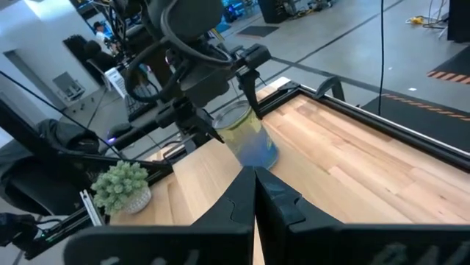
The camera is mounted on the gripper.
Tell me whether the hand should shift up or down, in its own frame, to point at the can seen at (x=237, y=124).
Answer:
Down.
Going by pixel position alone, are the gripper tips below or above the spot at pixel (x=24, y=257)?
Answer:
Above.
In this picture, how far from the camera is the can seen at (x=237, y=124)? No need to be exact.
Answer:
341 mm.
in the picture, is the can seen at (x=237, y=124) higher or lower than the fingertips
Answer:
Higher.
